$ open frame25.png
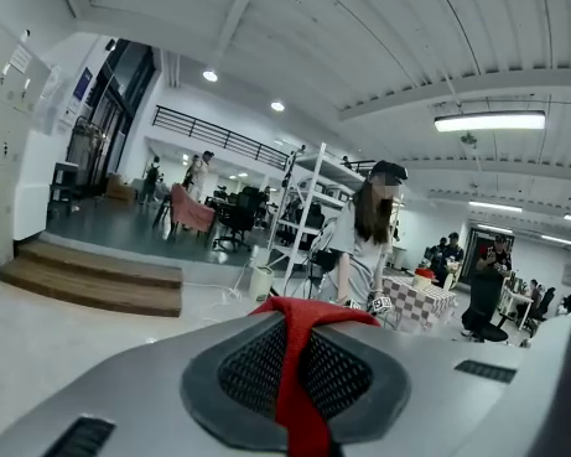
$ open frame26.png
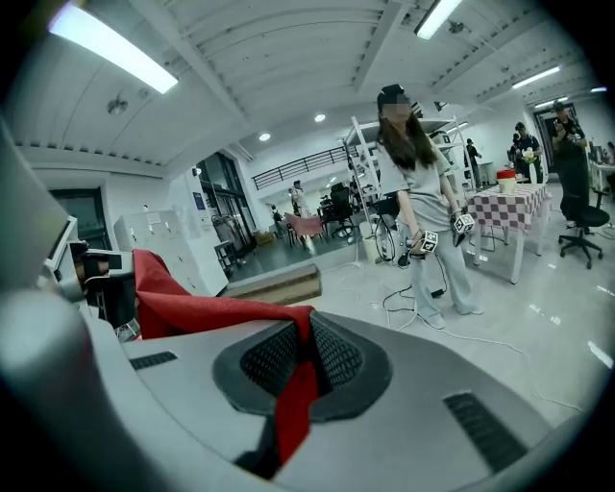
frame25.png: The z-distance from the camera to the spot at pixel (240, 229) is 310cm.
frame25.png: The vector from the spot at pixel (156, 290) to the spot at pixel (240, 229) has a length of 176cm.
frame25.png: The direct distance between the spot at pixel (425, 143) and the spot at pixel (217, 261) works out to 356cm.
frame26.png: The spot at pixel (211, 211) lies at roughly 369cm from the camera.
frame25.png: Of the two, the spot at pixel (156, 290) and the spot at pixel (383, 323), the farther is the spot at pixel (383, 323).
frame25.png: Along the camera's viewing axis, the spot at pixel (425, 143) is 239cm out.
